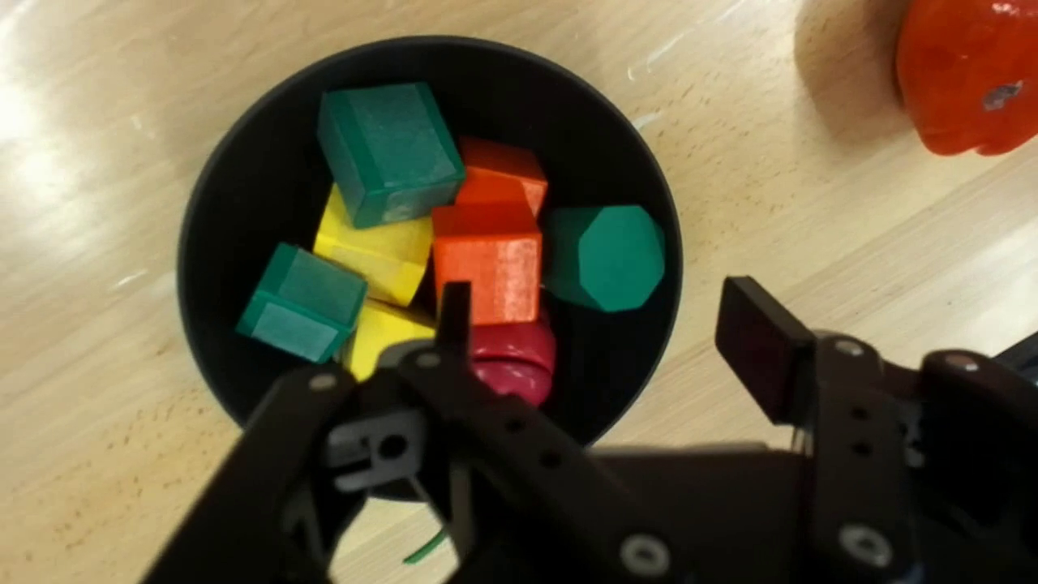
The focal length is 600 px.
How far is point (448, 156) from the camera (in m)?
0.203
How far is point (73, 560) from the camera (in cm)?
30.5
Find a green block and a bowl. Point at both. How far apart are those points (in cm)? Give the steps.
Green block: pixel (301, 313), depth ≈ 20.2 cm
Bowl: pixel (268, 147), depth ≈ 20.2 cm
Offset in the image plane ≈ 5.8 cm
Depth offset = 20.2 - 20.2 = 0.0 cm
Total distance = sqrt(offset in the image plane^2 + depth offset^2) = sqrt(5.8^2 + 0.0^2) = 5.8 cm
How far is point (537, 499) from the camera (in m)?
0.076
